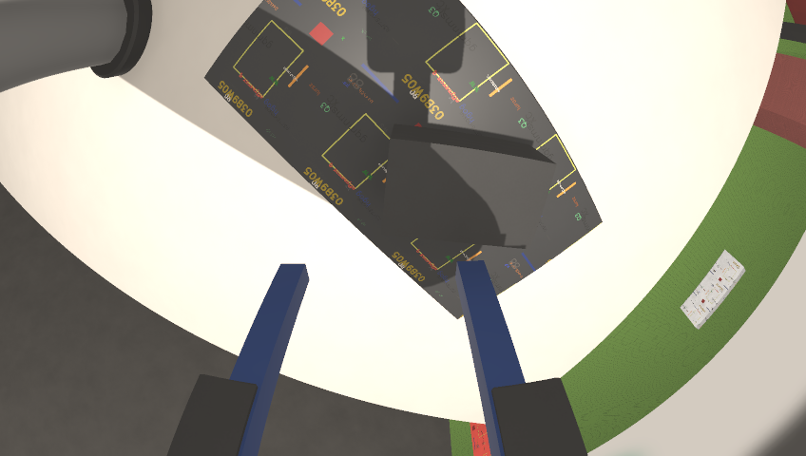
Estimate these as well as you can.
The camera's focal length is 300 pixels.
The fingertips would draw even with the box near <377, 81> after a forward move of 47 mm.
In the pointing direction, the distance still to close between the jaws and the spot at <451, 383> is 97 mm.
To line the gripper up with the box near <377, 81>, it should move 2 mm left and 75 mm up.
Out of the spot at <611, 177> and the spot at <397, 40>, the TCP is closer to the spot at <397, 40>.
The alignment correction needed for the spot at <451, 383> in the gripper frame is 74 mm right and 268 mm down.
